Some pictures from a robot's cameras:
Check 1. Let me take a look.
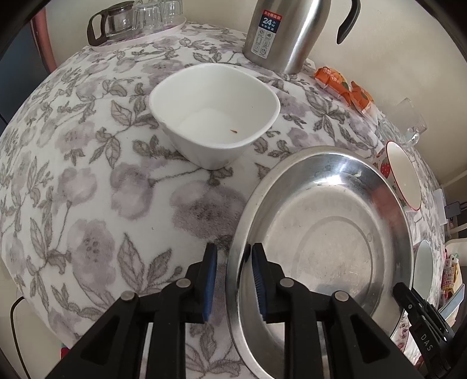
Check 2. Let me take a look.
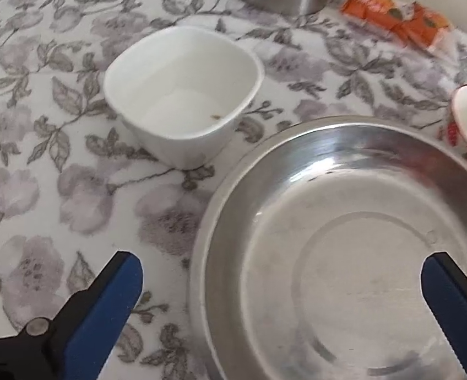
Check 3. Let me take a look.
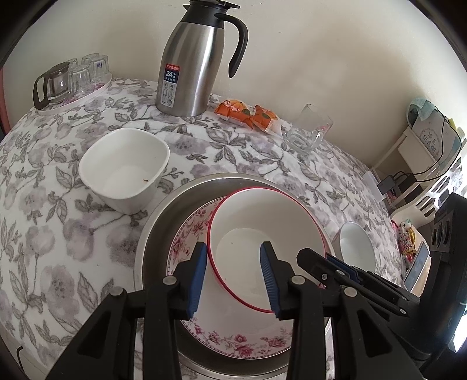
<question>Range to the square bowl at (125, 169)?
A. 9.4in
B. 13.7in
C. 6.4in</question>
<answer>A.</answer>
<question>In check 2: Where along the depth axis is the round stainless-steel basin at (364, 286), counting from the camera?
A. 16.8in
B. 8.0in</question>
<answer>B.</answer>
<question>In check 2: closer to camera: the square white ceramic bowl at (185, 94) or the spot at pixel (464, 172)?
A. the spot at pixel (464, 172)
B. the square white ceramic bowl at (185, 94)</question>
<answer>A.</answer>
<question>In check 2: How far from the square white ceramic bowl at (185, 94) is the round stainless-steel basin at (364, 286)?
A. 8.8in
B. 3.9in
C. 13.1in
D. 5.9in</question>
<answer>A.</answer>
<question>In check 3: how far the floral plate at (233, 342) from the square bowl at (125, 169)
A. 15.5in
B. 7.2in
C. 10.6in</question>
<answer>C.</answer>
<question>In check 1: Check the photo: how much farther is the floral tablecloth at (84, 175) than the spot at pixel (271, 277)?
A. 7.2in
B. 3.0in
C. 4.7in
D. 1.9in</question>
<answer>B.</answer>
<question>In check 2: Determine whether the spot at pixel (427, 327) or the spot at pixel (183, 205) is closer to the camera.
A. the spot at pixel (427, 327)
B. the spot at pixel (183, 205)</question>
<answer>A.</answer>
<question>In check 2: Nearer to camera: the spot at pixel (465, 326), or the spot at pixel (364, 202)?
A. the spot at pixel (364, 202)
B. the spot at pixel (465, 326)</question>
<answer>B.</answer>
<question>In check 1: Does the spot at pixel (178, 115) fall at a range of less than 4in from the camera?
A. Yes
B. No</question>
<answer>B.</answer>
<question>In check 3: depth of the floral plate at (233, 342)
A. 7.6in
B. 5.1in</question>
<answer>B.</answer>
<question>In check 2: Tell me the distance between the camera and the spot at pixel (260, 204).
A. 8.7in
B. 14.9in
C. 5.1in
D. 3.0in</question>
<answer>A.</answer>
